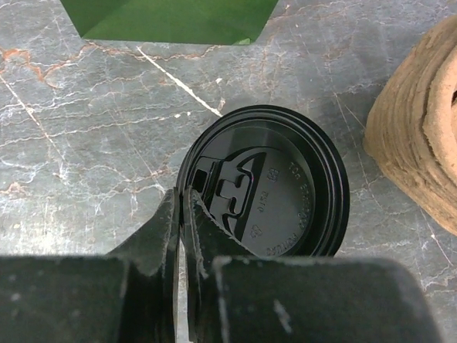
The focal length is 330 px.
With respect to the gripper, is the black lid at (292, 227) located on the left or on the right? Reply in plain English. Right for the black lid at (292, 227).
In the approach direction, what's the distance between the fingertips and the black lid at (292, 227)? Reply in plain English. 0.5 centimetres along the approach axis.
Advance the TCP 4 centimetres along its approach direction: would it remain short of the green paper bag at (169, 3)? yep
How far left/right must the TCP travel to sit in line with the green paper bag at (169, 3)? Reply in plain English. Something like 0.7 centimetres left.
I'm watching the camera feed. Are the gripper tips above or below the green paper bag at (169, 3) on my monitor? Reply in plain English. In the image, the gripper tips are below the green paper bag at (169, 3).
